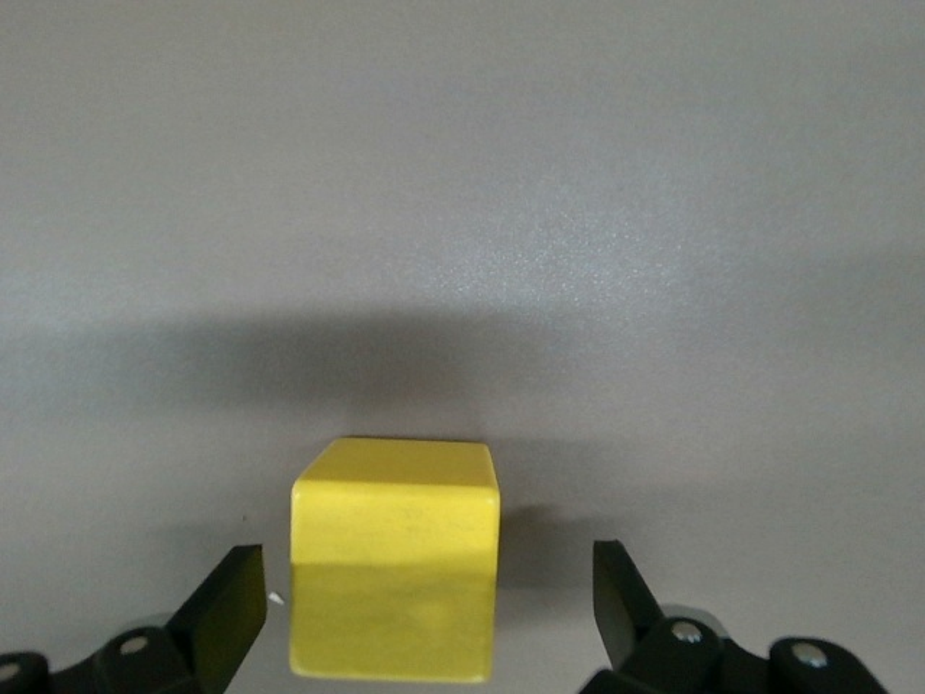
The straight-line distance between the gripper tips and the block is 3 centimeters.
